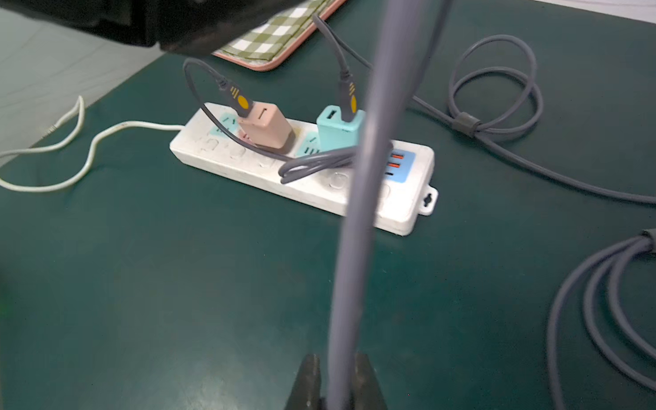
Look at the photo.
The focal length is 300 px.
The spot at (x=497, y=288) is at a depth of 9.1 inches.
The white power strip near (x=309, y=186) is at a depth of 11.4 inches.
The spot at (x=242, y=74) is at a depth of 18.8 inches.
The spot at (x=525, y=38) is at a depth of 14.8 inches.
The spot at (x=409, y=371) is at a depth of 8.5 inches.
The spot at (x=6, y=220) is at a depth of 16.4 inches.
